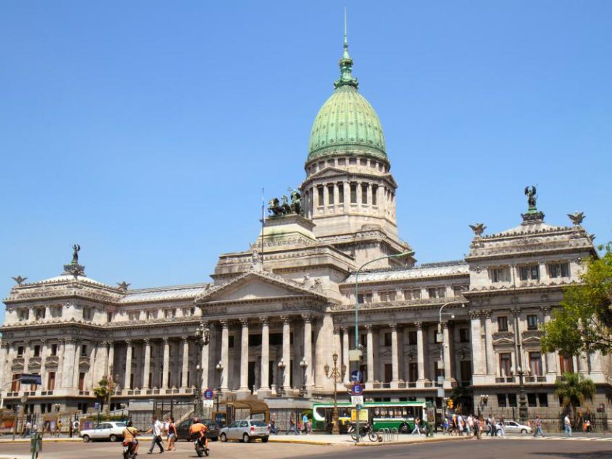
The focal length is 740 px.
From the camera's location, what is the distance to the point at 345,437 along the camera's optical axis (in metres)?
62.8

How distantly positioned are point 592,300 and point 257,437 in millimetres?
26433

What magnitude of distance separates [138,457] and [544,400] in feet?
169

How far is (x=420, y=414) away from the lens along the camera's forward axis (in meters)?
72.7

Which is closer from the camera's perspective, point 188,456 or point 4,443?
point 188,456

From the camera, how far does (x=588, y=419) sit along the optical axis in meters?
73.6

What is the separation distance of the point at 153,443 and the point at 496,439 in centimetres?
2933

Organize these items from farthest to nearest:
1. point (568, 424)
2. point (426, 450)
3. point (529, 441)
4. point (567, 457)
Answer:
point (568, 424) > point (529, 441) > point (426, 450) > point (567, 457)

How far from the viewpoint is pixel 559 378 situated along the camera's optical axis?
78.0 metres

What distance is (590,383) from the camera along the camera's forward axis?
7408 centimetres

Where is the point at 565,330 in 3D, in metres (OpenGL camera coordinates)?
(16.29, -6.38, -46.26)

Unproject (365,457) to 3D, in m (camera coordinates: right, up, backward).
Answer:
(3.05, -11.68, -37.77)

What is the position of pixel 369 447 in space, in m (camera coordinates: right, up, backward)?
(4.16, -14.37, -48.60)

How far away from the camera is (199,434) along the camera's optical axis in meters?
40.6

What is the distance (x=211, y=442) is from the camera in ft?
188

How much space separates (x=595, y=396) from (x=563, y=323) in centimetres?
3526

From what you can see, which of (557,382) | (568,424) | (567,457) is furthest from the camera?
(557,382)

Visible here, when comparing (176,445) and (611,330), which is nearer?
(611,330)

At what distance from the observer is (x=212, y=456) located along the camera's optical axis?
136 ft

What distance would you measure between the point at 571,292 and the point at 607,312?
3.64 meters

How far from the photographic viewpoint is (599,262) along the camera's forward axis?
45.3 metres

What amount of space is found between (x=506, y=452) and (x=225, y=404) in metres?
40.7

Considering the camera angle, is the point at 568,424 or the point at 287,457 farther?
the point at 568,424
